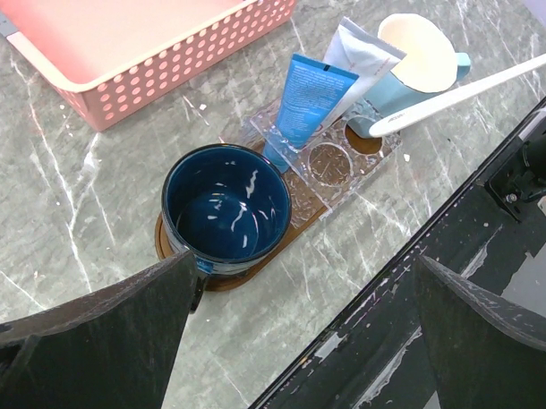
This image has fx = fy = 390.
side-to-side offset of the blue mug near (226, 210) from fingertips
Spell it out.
left eight centimetres
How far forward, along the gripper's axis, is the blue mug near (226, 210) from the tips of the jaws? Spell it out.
fourteen centimetres
